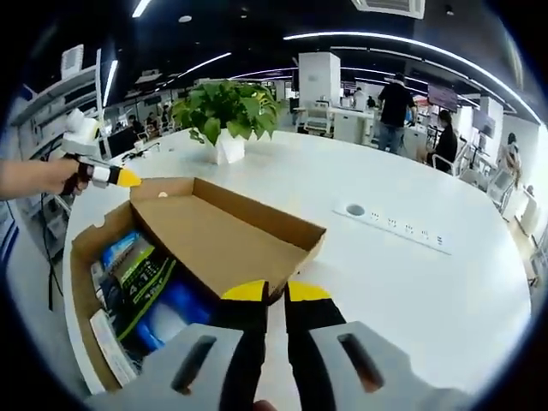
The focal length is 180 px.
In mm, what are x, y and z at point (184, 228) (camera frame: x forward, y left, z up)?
(224, 123, -36)

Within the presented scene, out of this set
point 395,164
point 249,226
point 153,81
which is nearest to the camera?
point 249,226

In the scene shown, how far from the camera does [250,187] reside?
1.477 ft

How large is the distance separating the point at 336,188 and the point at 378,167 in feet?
0.889

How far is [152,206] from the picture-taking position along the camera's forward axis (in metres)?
0.256

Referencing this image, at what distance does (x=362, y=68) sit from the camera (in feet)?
13.913

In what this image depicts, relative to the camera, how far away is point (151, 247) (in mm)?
200

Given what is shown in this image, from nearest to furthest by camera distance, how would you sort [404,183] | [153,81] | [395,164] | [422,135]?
[404,183]
[395,164]
[422,135]
[153,81]

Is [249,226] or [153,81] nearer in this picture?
[249,226]

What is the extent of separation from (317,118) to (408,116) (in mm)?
1552

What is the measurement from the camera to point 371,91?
182.49 inches

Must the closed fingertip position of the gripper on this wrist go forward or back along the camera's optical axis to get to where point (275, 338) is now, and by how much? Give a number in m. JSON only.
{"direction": "forward", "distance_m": 0.032}

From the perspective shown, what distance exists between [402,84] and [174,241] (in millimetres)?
2780

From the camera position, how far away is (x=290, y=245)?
258mm

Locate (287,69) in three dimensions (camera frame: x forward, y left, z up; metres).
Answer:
(4.840, -0.426, 4.426)

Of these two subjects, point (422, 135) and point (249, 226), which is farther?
point (422, 135)

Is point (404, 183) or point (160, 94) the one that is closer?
point (404, 183)

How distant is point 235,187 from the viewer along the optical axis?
0.459 m

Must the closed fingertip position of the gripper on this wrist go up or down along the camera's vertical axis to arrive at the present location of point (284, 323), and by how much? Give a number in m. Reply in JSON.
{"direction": "down", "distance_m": 0.086}

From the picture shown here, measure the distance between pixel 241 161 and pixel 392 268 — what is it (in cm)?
55.2

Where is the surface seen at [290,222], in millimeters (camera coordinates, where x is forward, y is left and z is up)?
(258, -23, -29)

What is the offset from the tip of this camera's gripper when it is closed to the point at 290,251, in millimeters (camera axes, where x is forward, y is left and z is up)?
(115, -11, -13)

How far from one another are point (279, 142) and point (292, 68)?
5.698 meters

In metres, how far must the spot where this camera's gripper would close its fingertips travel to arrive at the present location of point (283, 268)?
0.076

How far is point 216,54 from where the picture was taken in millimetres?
3690

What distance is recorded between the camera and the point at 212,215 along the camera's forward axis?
296mm

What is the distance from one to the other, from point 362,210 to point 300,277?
0.708ft
